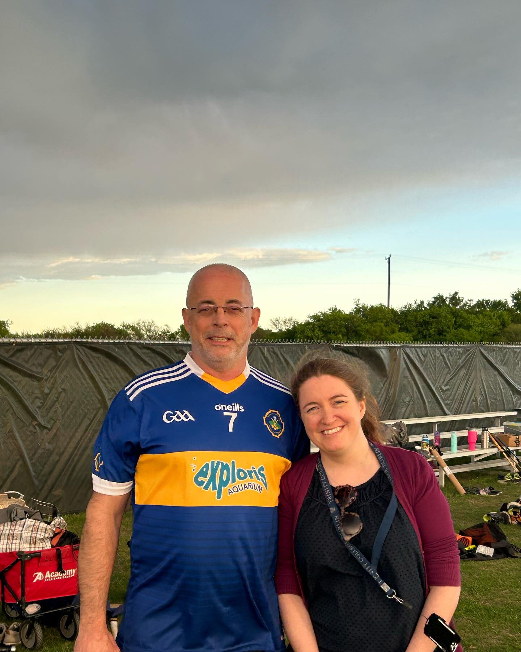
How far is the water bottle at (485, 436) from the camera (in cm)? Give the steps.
Edges: (485, 426), (485, 449)
Physical span ≈ 39.5 cm
Span in pixels = 449 - 426 = 23 px
Focal length ≈ 580 px
Depth = focal length × physical span / span in pixels = 580 × 39.5 / 23 = 996.1 cm
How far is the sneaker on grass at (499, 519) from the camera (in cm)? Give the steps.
Edges: (482, 518), (510, 518)
Physical span ≈ 34.2 cm
Span in pixels = 510 - 482 = 28 px
Depth = focal length × physical span / span in pixels = 580 × 34.2 / 28 = 708.4 cm
